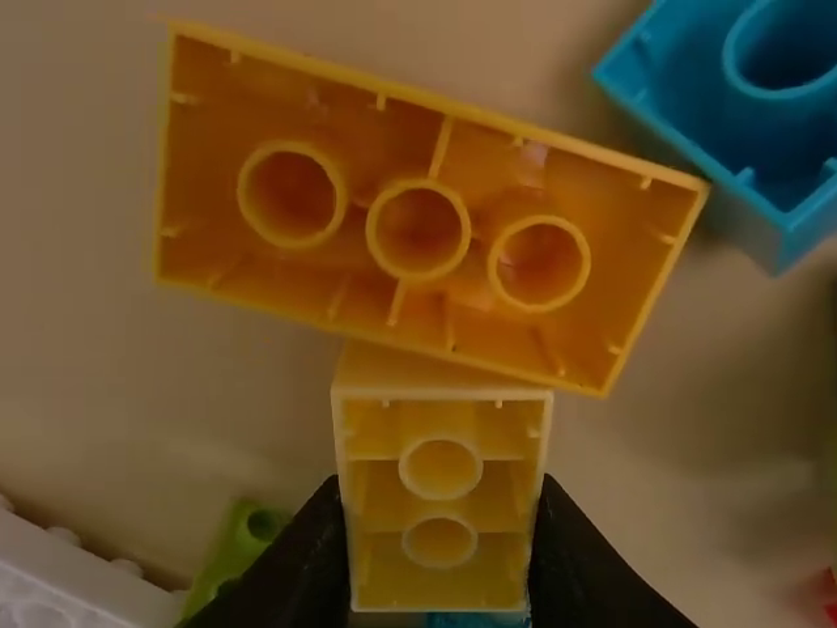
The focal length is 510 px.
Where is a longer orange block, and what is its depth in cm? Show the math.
Pixel: (347, 138)
Opposite edges: (162, 147), (657, 295)
Apparent size = √((657 - 162)² + (295 - 147)²) = 517 px
True size ≈ 6.4 cm
Depth = focal length · true size / apparent size = 510 · 6.4 / 517 = 6.3 cm
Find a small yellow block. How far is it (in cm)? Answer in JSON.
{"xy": [441, 503], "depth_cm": 8.4}
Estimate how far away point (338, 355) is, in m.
0.098
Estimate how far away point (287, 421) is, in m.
0.105
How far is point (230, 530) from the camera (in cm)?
10.5
